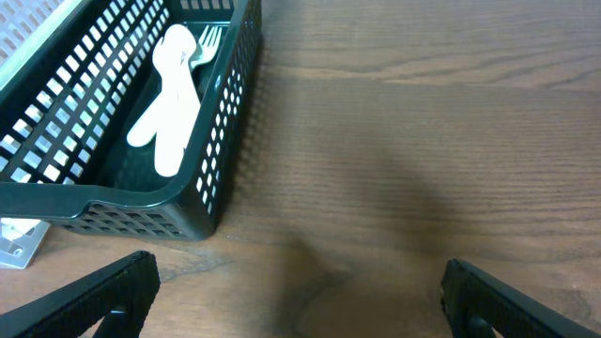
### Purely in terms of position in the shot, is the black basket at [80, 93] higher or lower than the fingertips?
higher

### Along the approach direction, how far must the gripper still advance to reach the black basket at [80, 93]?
15.3 cm

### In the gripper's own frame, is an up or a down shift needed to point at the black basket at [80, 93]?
up

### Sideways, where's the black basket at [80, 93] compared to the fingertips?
16.2 cm to the left

